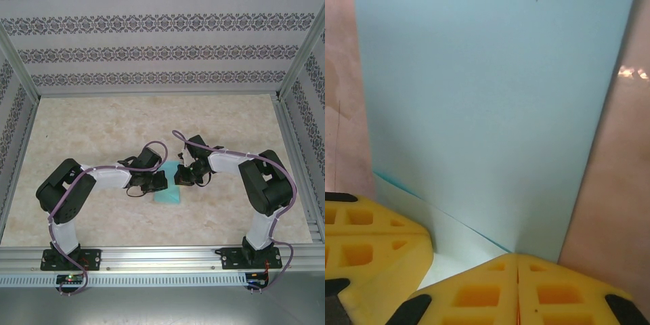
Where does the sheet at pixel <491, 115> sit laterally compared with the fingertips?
left 0.8cm
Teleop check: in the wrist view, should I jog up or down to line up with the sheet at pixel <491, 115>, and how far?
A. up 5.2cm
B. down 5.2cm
A
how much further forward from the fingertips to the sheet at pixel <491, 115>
0.8cm
